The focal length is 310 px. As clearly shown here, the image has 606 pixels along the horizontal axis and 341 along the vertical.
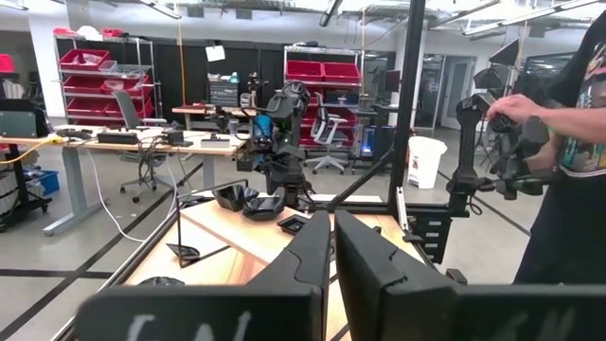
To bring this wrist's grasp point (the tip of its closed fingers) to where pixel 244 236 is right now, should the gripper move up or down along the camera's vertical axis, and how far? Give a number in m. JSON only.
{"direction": "down", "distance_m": 0.103}

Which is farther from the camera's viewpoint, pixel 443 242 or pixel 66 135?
pixel 66 135

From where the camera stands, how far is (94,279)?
6.445ft

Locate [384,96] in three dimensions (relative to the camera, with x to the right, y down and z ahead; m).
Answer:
(1.253, -1.223, 4.834)

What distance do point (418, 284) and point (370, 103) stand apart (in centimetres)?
480.5

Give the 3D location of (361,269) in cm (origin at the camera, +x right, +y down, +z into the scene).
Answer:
(1.4, 2.4, 7.5)

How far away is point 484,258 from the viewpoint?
8.096 feet

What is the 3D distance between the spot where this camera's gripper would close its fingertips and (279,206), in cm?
57.3

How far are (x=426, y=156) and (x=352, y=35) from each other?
2574mm

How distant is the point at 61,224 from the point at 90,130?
80.8cm

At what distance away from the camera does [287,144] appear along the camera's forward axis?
0.735 meters

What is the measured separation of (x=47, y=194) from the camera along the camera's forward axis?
3.040 metres

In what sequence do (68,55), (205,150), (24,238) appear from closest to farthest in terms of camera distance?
(205,150)
(24,238)
(68,55)

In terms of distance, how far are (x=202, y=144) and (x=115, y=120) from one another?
259.4 cm

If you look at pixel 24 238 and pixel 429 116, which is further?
pixel 429 116

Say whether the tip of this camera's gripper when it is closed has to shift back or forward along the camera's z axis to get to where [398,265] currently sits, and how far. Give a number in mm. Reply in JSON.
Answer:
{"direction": "back", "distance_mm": 43}

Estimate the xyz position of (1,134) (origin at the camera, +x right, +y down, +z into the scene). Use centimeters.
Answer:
(-218.4, -27.7, 218.3)

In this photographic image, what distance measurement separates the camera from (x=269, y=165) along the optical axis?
2.462 ft

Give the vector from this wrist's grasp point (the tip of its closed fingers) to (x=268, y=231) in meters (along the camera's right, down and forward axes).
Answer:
(-0.085, 0.098, 0.510)

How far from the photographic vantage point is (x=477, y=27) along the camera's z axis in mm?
4937

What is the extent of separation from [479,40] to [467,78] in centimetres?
65.0

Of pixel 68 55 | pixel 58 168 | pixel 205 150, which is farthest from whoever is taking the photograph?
pixel 68 55

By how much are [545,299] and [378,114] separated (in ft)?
15.012

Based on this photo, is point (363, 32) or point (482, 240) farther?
point (363, 32)

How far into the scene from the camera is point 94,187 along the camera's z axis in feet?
10.776

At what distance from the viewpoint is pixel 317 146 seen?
4589 millimetres

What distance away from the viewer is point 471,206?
112.6 centimetres
